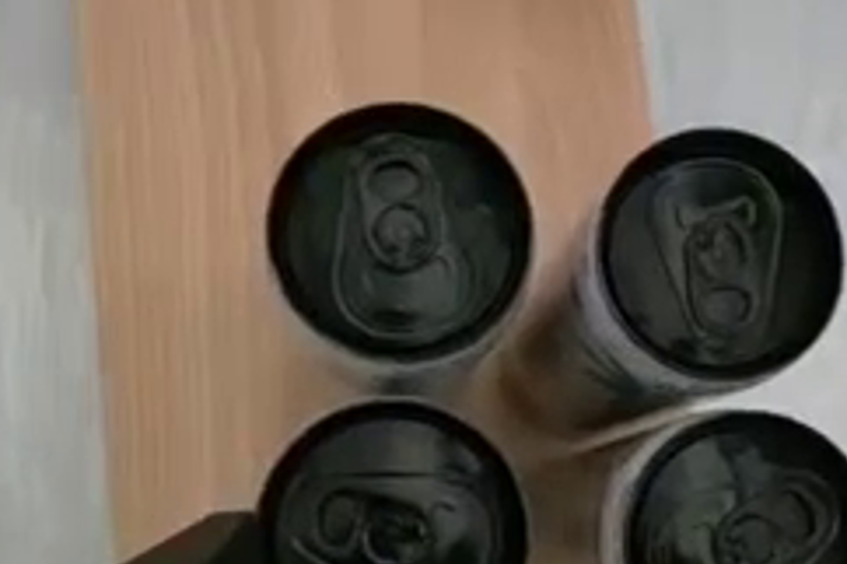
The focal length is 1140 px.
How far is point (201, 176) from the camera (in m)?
0.384
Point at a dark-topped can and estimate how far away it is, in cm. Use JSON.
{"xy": [694, 303], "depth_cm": 23.9}
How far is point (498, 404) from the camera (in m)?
0.381
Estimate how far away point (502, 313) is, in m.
0.232
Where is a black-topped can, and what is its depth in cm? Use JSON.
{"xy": [390, 492], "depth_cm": 22.6}
